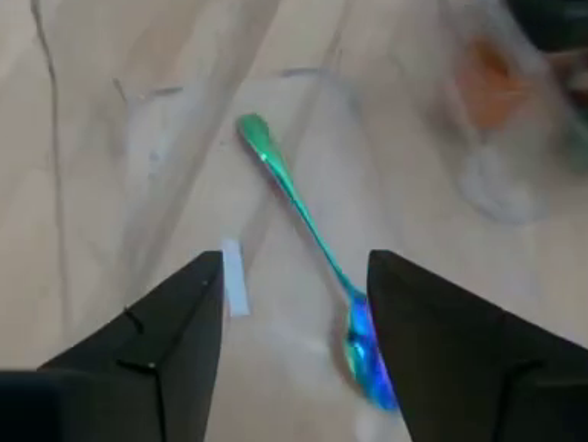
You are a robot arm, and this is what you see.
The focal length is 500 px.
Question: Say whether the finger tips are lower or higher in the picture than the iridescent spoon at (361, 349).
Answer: higher

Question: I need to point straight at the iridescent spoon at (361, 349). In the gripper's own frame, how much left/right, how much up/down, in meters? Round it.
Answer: 0.04 to the right and 0.10 down

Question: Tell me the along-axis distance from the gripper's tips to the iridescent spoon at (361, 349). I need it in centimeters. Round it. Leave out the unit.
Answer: 10

